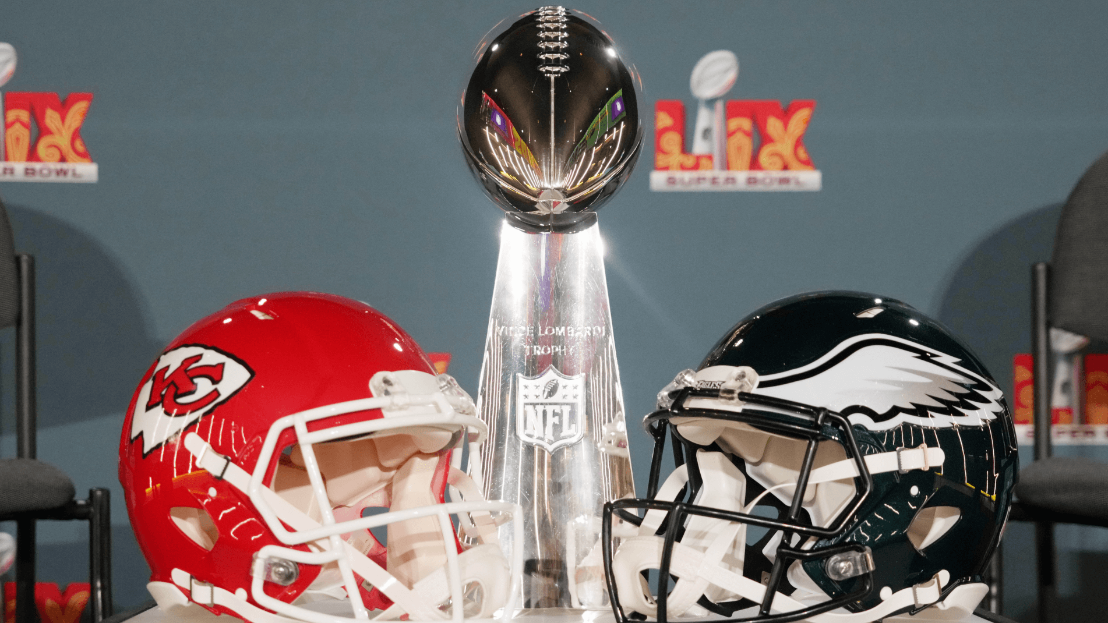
- Say the depth of the eagle wing logo at 891,384.
a: 7.68 m
b: 1.01 m
c: 3.91 m
d: 1.99 m
- b: 1.01 m
- How far does the vince lombardi trophy at 552,286 lie from the point of view of this shot?
a: 1.20 m
b: 0.29 m
c: 0.59 m
- a: 1.20 m
- Determine whether the trophy stem is located at a distance greater than 1.6 m from the camera.
a: No
b: Yes
- a: No
- What depth does the camera see the trophy football top at?
a: 1.15 m
b: 0.67 m
- a: 1.15 m
- What depth does the camera see the kc arrowhead logo at 185,390 at?
a: 2.75 m
b: 1.00 m
c: 1.66 m
d: 0.60 m
- b: 1.00 m
- Is the point at 1009,361 nearer than 4 m to the camera or not?
a: Yes
b: No
- a: Yes
- What's the distance between the vince lombardi trophy at 552,286 and the point at 1009,361?
a: 0.46 m
b: 0.84 m
- b: 0.84 m
- Depth of the point at 190,421 from the viewer?
a: 1.69 m
b: 0.98 m
c: 4.96 m
d: 2.89 m
- b: 0.98 m
